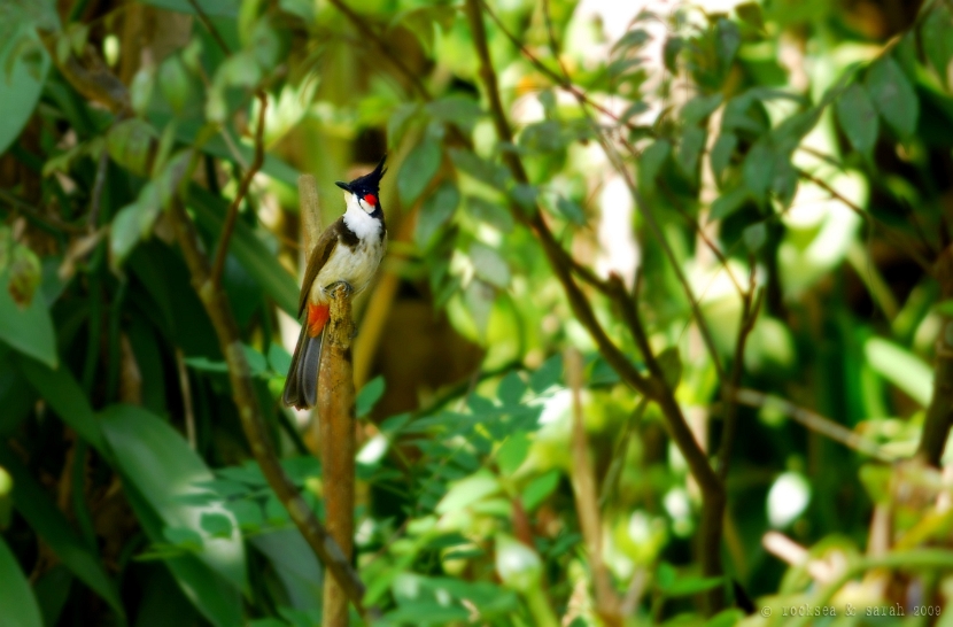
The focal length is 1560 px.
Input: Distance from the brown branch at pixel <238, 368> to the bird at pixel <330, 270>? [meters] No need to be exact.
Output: It comes to 0.09 m.
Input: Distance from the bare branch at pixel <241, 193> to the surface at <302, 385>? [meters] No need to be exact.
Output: It comes to 0.15 m.
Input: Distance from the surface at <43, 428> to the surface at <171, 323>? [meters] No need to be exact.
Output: It comes to 0.18 m.
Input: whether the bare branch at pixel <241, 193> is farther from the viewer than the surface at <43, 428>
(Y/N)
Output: N
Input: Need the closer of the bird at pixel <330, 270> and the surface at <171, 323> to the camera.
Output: The bird at pixel <330, 270>.
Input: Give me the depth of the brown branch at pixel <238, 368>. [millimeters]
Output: I'd estimate 1093 mm.
